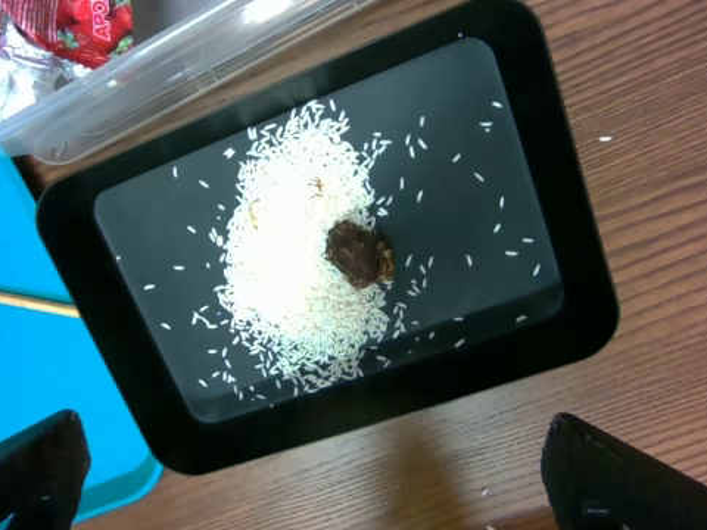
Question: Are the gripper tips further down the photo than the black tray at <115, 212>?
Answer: yes

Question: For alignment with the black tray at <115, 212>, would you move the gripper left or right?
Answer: left

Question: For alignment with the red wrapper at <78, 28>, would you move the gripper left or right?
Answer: left

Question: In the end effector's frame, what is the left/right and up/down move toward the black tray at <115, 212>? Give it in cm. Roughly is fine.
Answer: 12 to the left and 2 down

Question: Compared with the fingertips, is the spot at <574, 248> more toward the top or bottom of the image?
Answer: top

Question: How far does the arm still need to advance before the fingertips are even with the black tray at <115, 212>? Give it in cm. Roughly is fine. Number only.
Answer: 20

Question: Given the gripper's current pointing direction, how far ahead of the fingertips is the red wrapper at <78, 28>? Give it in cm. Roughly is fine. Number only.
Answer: 17

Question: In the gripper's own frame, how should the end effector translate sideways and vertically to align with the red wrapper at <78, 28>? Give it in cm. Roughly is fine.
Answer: 11 to the left and 8 up

